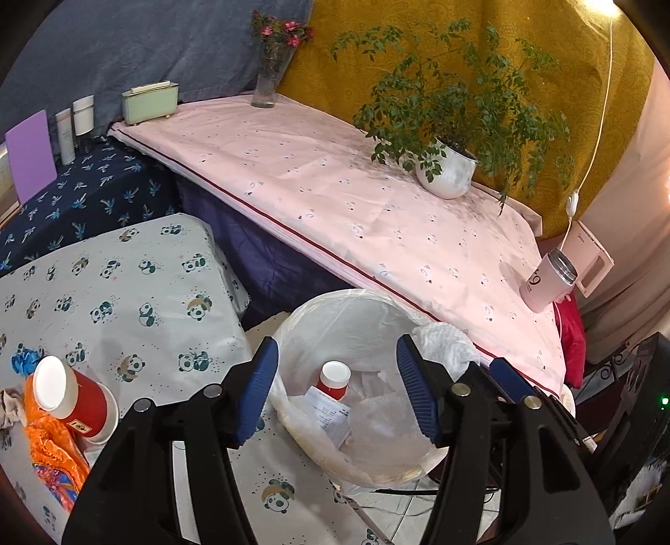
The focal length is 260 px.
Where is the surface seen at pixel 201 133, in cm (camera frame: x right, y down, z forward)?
(-35.7, -36.9, 54.6)

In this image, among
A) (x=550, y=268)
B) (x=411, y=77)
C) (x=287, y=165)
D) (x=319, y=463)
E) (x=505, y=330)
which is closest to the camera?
(x=319, y=463)

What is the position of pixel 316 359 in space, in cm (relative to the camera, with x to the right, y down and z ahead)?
(-3.3, 15.2, 43.1)

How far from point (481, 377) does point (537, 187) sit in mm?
838

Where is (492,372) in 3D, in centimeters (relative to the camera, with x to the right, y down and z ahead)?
(12.8, 8.1, 17.1)

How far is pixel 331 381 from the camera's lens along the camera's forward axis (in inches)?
16.48

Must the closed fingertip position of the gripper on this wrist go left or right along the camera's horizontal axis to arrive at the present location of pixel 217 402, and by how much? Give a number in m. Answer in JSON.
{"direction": "left", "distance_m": 0.039}

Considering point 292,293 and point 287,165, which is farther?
point 292,293

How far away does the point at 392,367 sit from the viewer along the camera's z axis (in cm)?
40.4

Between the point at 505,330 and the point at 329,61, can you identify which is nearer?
the point at 505,330

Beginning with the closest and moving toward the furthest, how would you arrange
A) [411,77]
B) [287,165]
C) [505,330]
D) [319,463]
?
[319,463] → [505,330] → [287,165] → [411,77]

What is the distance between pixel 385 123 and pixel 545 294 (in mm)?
532

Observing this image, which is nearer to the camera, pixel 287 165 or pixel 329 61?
pixel 287 165

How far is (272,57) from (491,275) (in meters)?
1.02

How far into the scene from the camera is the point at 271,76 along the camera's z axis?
0.77m

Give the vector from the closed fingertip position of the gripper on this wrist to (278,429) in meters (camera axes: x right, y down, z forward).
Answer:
(-0.056, 0.118, 0.081)

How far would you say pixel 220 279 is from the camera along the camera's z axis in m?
0.32

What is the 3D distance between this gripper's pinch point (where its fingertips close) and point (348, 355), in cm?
33.4

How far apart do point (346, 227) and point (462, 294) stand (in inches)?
8.41

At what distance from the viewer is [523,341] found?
332 millimetres

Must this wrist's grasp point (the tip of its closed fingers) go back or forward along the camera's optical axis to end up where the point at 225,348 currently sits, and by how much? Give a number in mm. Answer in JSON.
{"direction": "forward", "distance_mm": 126}

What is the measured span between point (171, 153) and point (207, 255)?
1.001ft

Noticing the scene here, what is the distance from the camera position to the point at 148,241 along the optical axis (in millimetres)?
318

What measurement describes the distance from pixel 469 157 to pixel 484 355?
1.646 ft

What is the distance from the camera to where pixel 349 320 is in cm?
37.8

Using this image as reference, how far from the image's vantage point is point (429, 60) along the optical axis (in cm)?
47.7

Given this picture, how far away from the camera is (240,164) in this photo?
440mm
